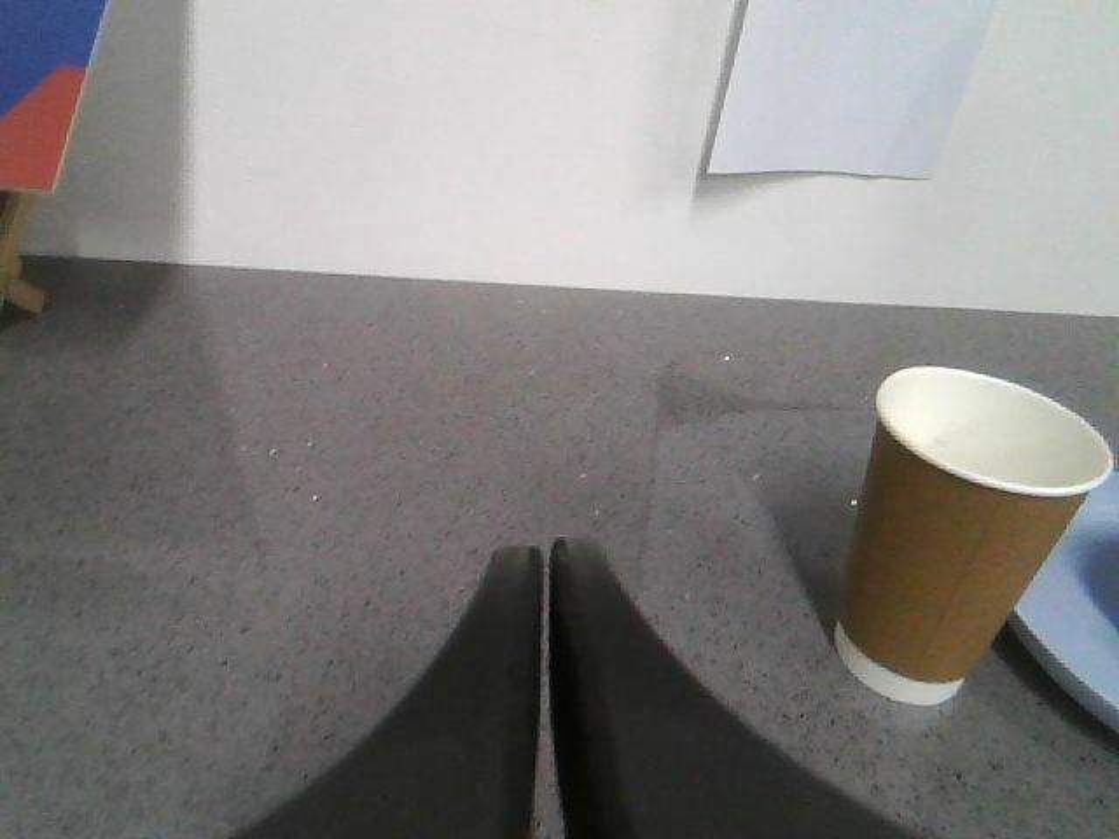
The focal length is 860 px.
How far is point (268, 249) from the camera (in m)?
0.708
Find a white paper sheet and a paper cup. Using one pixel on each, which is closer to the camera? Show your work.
White paper sheet: pixel (845, 86), depth ≈ 64.9 cm
Paper cup: pixel (957, 572), depth ≈ 34.2 cm
Comparison: 34.2 < 64.9
Closer: paper cup
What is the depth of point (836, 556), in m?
0.465
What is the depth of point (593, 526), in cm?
46.8
